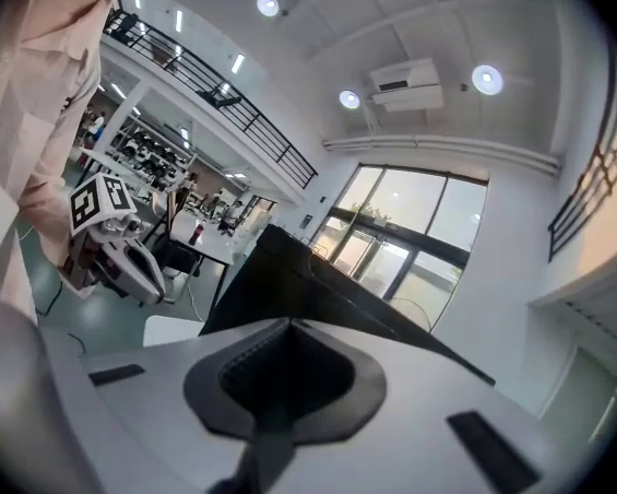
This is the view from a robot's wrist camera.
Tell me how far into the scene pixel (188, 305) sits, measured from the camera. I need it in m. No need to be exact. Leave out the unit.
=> 1.52
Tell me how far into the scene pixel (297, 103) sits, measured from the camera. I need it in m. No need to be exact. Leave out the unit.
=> 3.98
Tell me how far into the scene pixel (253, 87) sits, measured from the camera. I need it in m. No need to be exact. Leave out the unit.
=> 3.22
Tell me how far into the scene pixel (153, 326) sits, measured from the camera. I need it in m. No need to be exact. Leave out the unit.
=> 0.37
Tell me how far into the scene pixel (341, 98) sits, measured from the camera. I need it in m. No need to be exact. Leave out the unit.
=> 3.43
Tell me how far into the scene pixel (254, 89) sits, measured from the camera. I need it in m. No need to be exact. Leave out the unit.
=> 3.25
